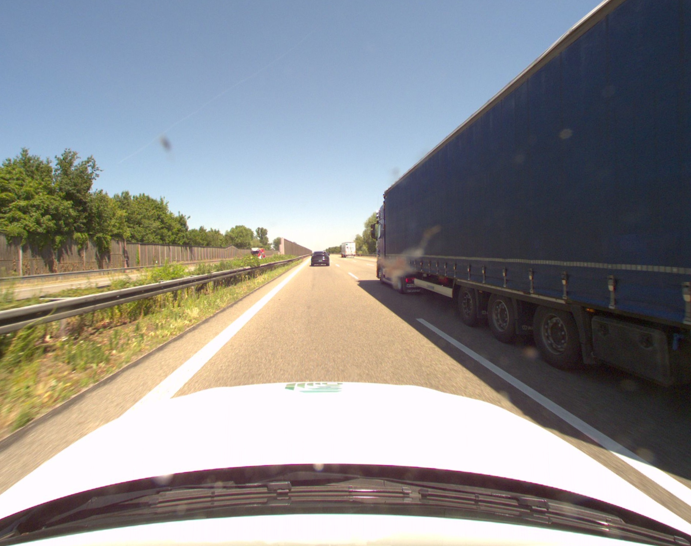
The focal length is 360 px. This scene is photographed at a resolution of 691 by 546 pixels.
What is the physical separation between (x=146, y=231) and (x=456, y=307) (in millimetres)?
50491

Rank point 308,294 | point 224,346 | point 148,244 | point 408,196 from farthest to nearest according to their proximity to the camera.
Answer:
1. point 148,244
2. point 308,294
3. point 408,196
4. point 224,346

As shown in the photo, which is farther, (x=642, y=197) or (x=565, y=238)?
(x=565, y=238)

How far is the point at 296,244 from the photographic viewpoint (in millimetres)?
77264

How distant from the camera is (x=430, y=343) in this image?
611 cm

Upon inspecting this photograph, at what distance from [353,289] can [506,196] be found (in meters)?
9.17

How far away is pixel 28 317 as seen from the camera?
4556 millimetres

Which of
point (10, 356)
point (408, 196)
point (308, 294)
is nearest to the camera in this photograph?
point (10, 356)

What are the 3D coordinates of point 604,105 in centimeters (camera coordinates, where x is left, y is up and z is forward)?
(-263, 171, 384)

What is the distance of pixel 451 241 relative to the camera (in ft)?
26.6

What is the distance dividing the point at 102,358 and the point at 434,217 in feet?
24.8

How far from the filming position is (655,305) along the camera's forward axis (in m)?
3.46

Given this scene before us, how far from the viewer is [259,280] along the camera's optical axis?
1786cm

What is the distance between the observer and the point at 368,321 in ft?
25.8

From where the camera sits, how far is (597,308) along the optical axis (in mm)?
4126

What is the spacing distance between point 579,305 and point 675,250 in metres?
1.30

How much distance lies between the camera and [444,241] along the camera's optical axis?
27.7ft

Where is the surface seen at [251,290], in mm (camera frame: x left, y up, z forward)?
(3864, -667, 14063)

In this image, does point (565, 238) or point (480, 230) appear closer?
point (565, 238)

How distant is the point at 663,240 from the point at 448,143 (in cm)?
537

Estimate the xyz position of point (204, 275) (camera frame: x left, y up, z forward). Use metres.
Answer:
(4.86, -0.06, 11.76)

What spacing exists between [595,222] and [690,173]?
1013 mm

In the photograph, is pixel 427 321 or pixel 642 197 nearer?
pixel 642 197
